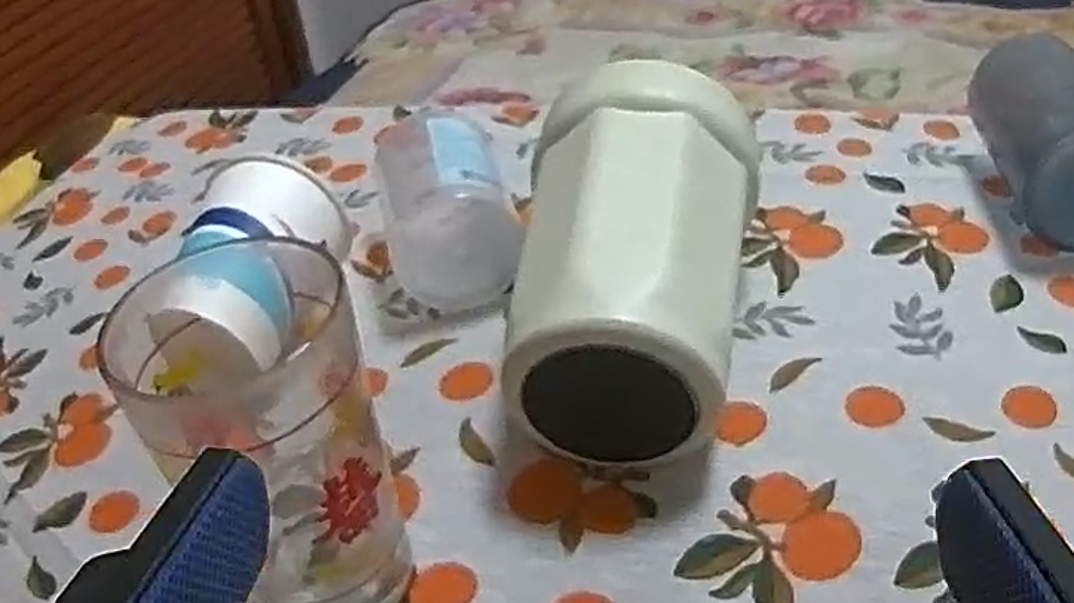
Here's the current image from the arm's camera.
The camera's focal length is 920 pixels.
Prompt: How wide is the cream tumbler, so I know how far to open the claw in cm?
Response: 7.0 cm

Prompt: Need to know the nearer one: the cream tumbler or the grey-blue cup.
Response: The cream tumbler

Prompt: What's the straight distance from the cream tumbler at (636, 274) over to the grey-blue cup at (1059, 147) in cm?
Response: 20.1 cm

